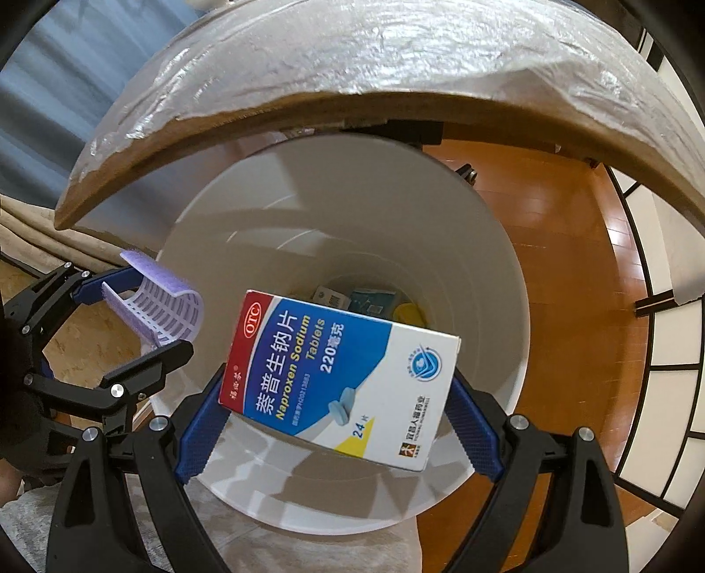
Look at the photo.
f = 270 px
Input: how much behind the spot at pixel <527, 132> is the spot at pixel <346, 223>
Output: 6.4 inches
Input: What distance separates the spot at pixel <534, 284> from the camera?
Output: 29.3 inches
Input: How far off is the spot at pixel <182, 260> from whoever took this picture?
Output: 8.2 inches
Input: Given the spot at pixel <241, 446> and the spot at pixel <371, 66>, return the one farther from the camera.
Output: the spot at pixel <241, 446>
Input: Estimate how far from the lens the spot at pixel <471, 415> is.
Output: 3.0 inches
